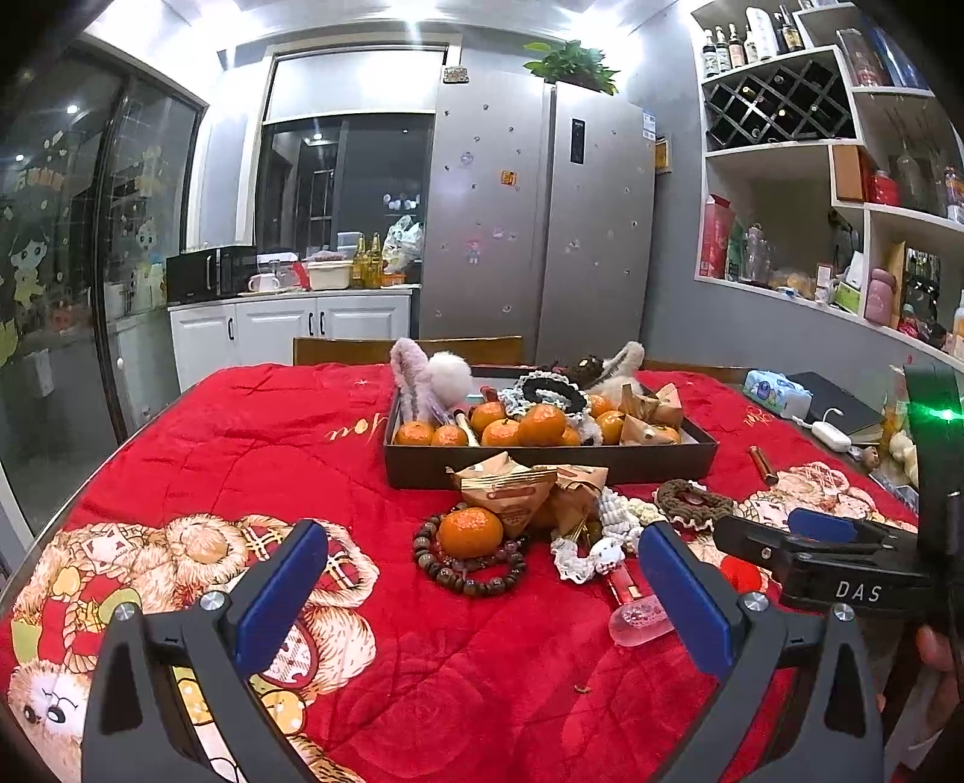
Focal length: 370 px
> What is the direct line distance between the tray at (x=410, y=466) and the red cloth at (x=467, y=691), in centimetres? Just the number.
17.5
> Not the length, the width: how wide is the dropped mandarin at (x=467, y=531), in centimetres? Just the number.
3.9
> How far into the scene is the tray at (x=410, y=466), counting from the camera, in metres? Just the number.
0.279
